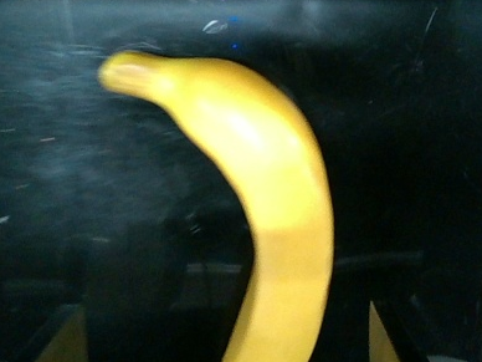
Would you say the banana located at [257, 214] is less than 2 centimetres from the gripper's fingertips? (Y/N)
N

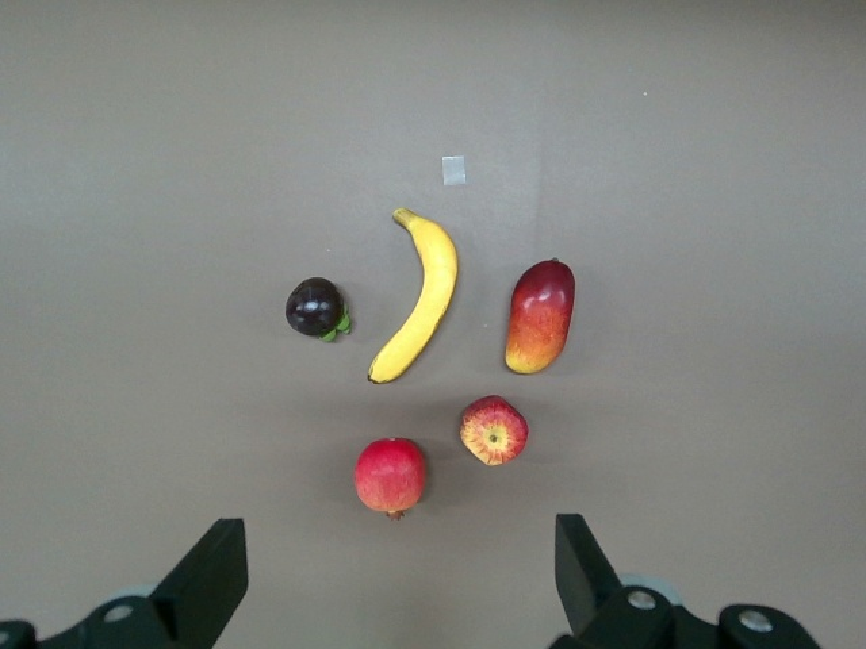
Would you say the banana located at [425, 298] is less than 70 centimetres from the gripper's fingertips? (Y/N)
Y

